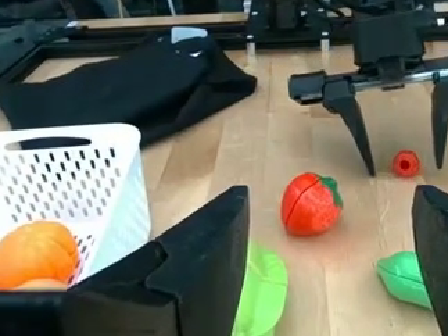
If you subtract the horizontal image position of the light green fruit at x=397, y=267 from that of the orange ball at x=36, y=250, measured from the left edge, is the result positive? no
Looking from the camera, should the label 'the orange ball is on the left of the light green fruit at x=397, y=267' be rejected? no
